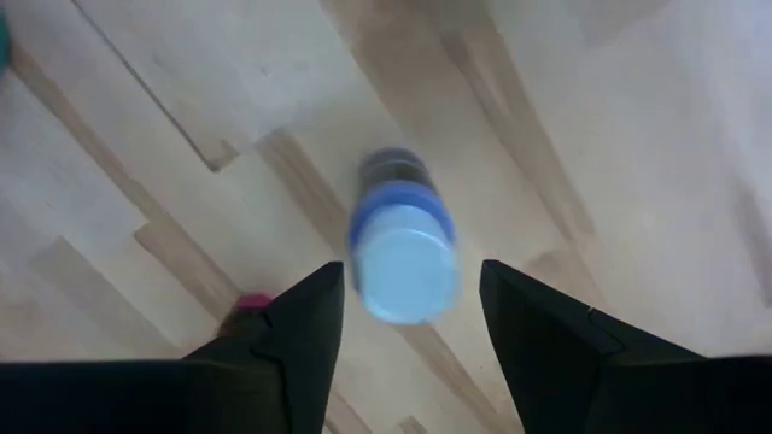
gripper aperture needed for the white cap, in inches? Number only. 1.1
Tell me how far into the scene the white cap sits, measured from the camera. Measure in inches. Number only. 4.1
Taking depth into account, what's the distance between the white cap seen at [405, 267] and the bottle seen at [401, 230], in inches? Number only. 0.4
